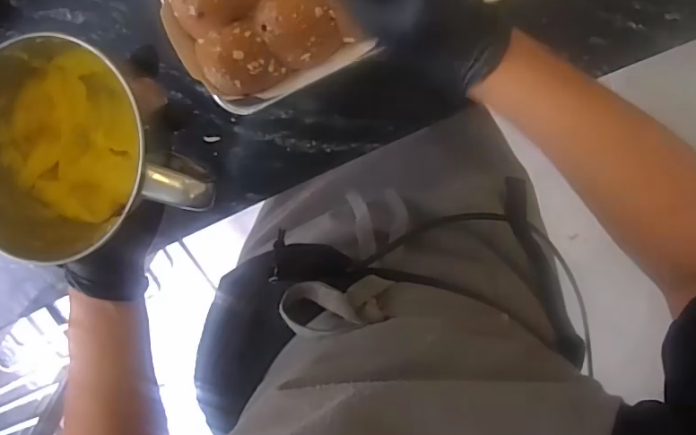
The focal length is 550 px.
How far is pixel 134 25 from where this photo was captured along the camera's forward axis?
45.9 centimetres

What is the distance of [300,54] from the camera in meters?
0.418

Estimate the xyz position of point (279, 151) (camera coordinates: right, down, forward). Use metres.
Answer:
(-0.064, -0.062, 0.513)

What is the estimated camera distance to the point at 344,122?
49.6 cm

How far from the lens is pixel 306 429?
241mm

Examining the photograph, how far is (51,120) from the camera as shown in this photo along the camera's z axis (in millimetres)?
316

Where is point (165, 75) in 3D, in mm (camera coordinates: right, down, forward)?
(-167, -130, 473)

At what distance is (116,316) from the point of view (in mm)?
383

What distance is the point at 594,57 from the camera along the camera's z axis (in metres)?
0.470

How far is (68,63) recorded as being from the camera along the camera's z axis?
31.0cm

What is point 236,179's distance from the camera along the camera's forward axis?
0.524m
